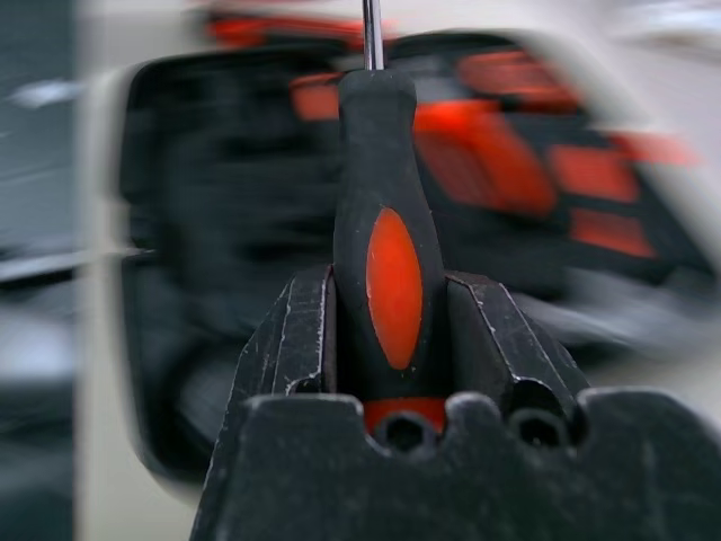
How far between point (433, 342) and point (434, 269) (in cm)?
1.5

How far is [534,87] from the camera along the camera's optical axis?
0.281 m

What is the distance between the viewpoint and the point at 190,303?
0.184 metres

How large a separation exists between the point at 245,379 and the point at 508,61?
0.992ft

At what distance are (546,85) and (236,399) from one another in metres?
0.297

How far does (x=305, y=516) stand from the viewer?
1.91 inches

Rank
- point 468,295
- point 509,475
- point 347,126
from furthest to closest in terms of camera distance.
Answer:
point 347,126
point 468,295
point 509,475

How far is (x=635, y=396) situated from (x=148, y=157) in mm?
228

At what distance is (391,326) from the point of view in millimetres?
84

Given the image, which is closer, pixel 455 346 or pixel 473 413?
pixel 473 413

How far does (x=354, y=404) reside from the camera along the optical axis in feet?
0.207

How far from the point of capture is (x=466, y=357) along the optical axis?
3.04 inches

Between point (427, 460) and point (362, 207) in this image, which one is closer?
point (427, 460)

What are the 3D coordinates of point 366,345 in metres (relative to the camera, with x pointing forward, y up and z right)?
(0.084, -0.015, 0.002)

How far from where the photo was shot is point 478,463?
5.3cm

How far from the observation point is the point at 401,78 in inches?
4.44

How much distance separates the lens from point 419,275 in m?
0.090

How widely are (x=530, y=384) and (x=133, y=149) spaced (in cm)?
22.2

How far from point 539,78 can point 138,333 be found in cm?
27.7

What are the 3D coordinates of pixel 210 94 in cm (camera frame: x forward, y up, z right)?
(26.4, 10.3, -8.7)

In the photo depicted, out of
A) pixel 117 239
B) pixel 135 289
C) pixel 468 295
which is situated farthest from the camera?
pixel 117 239

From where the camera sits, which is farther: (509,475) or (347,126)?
(347,126)

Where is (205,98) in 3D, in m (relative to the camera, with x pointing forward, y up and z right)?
(0.263, 0.100, -0.089)
